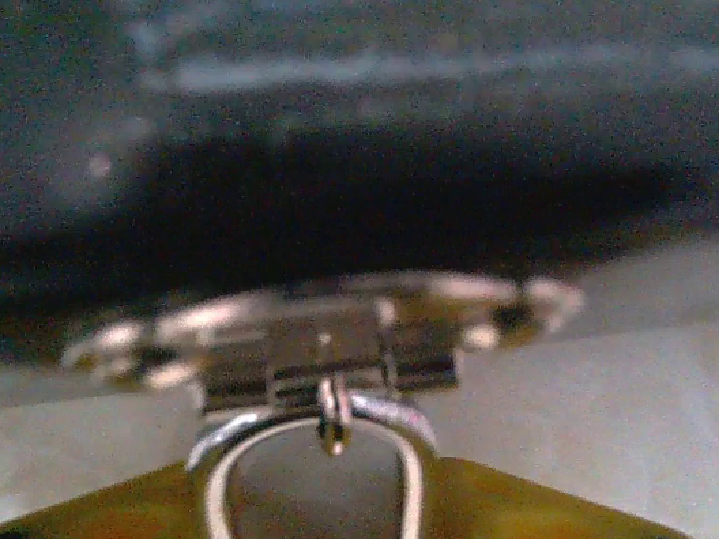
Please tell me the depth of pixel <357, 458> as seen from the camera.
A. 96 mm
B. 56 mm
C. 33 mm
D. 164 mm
A.

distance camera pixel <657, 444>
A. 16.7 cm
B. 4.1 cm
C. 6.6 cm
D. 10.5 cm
D.

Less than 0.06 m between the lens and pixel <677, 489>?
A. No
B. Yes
A.

